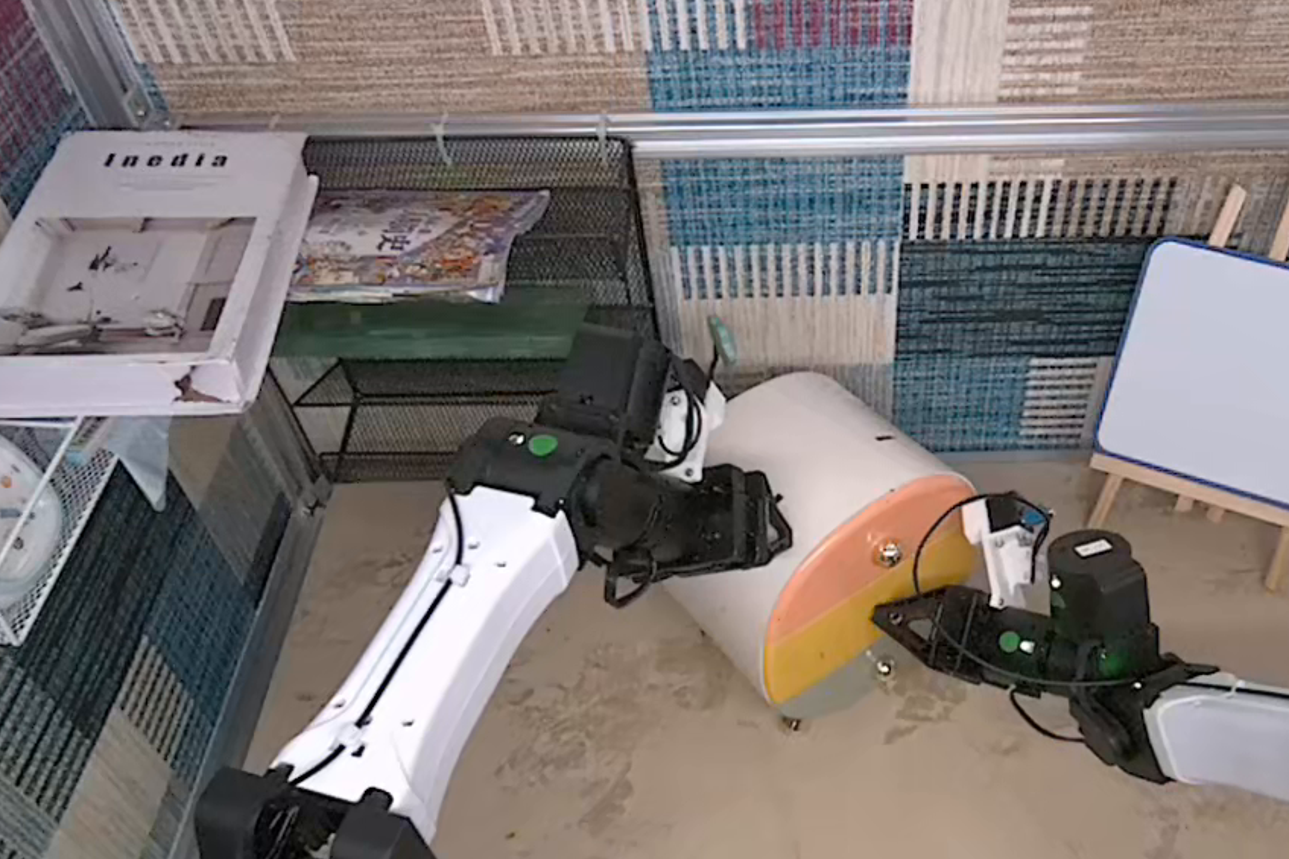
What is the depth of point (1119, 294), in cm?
112.0
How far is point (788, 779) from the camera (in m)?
1.000
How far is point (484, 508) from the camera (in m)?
0.584
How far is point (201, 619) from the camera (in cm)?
107.4
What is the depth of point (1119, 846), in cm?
95.4
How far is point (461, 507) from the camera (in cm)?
58.4
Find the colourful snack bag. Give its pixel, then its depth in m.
(353, 245), 0.857 m
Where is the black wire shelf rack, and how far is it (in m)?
(373, 389), 1.169 m
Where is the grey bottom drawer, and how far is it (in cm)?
(847, 683), 93.4 cm
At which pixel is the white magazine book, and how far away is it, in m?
(146, 274), 0.764 m
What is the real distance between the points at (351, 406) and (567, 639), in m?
0.340
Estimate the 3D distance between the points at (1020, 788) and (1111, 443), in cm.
35.4
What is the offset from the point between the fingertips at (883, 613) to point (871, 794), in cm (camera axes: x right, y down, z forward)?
-0.7, 15.7, 5.3
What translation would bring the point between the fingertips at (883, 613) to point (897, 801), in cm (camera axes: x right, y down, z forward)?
1.5, 16.3, 5.2
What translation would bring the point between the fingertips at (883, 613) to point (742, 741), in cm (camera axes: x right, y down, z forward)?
-12.0, 11.6, 8.5
